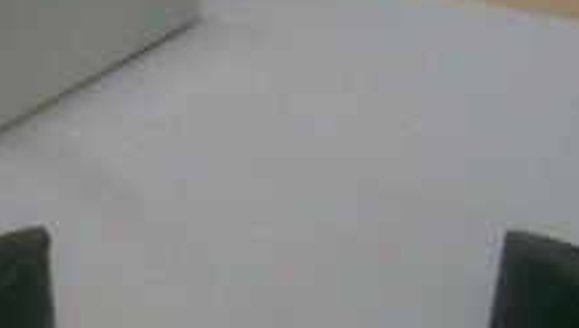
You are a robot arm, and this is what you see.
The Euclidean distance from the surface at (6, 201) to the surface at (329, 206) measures eighteen centimetres.
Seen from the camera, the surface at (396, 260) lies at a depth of twenty-five centimetres.
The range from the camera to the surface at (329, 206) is twenty-nine centimetres.
